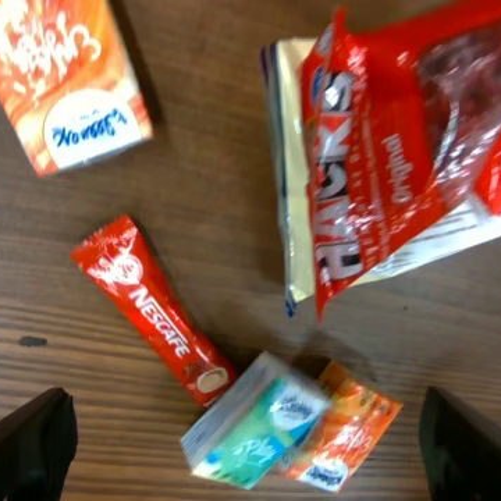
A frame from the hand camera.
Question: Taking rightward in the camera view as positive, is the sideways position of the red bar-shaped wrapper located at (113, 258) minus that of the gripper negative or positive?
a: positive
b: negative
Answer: b

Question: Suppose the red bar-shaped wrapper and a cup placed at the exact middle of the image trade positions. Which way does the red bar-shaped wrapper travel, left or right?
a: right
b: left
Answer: a

